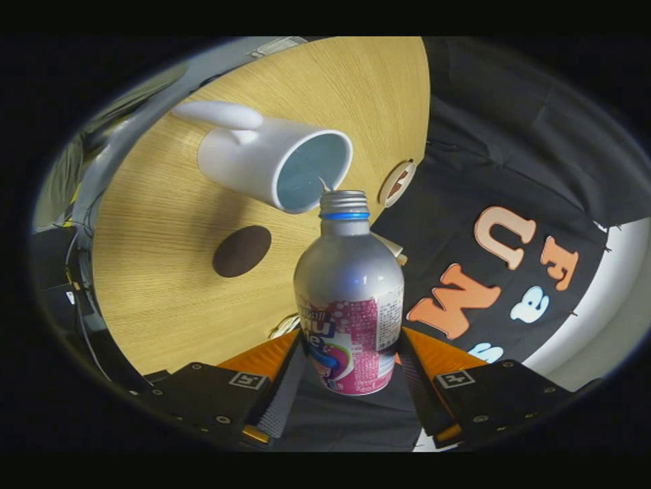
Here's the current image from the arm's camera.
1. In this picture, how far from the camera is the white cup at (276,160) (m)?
0.123
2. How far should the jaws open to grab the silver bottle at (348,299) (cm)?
6.2
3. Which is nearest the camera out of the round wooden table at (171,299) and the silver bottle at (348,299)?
silver bottle
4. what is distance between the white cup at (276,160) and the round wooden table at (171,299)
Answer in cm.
22.0
